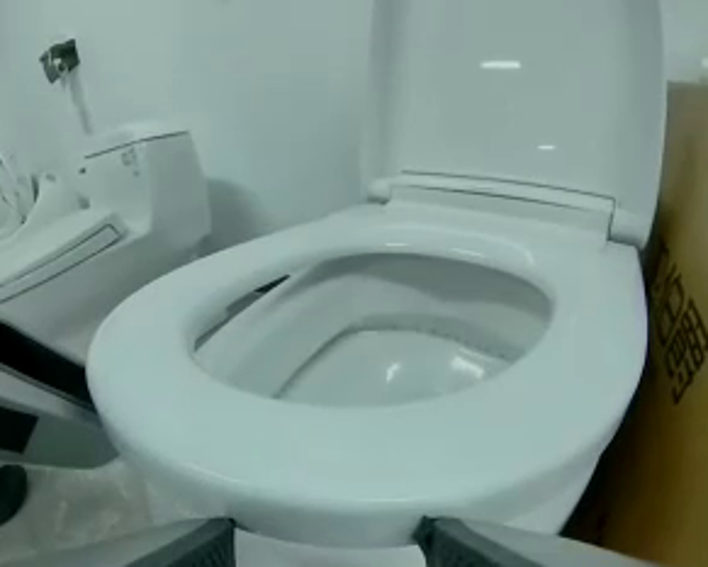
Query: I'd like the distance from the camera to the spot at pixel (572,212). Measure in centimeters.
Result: around 41.7 cm
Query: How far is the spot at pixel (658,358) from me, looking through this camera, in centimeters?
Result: around 32.5 cm
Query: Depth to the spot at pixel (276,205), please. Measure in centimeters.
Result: around 109.7 cm
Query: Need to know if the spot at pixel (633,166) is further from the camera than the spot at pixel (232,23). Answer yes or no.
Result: no
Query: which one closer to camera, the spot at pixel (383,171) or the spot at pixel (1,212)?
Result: the spot at pixel (383,171)
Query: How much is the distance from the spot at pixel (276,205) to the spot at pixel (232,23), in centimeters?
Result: around 52.8 cm
